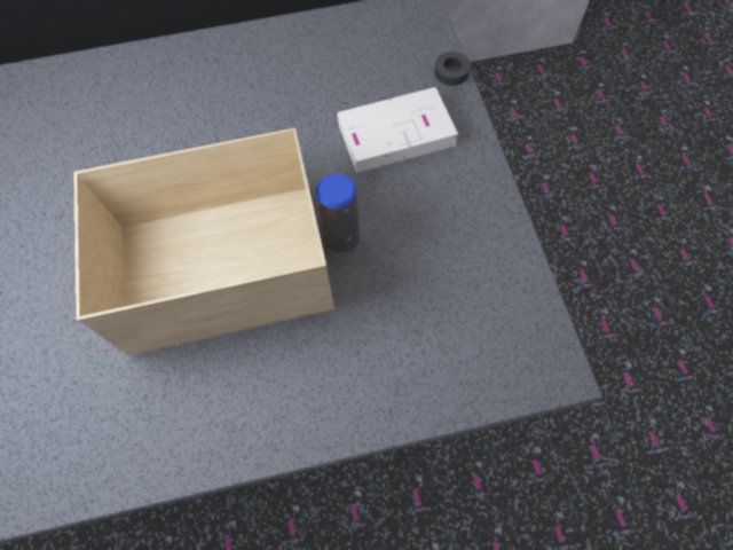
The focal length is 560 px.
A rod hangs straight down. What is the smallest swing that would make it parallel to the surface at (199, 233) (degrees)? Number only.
90
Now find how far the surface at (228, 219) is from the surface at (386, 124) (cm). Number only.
29.3
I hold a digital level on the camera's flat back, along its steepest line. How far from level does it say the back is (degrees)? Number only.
25
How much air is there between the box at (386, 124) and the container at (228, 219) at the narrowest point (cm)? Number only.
8.3
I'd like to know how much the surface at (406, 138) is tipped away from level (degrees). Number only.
0
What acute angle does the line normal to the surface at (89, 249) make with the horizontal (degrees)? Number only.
0
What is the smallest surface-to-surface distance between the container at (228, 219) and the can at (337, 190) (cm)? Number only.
0.9
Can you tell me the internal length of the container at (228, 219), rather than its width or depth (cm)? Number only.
29.0
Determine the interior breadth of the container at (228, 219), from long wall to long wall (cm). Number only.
20.7
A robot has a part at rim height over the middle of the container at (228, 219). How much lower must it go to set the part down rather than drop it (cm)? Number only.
14.2
